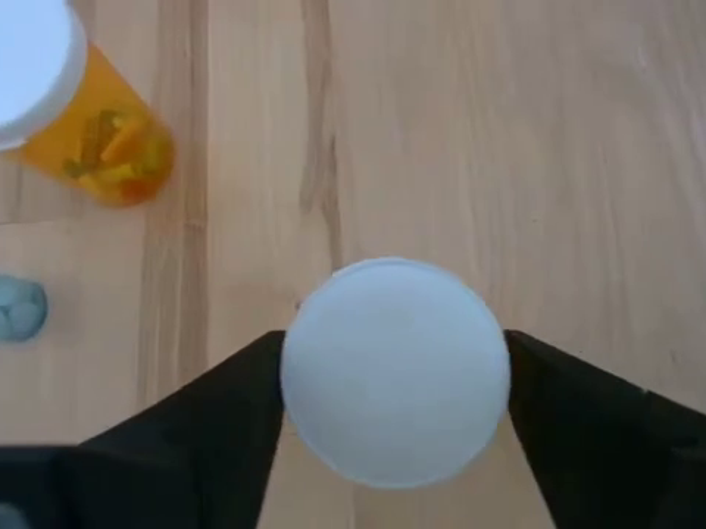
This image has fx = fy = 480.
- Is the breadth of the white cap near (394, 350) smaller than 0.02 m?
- no
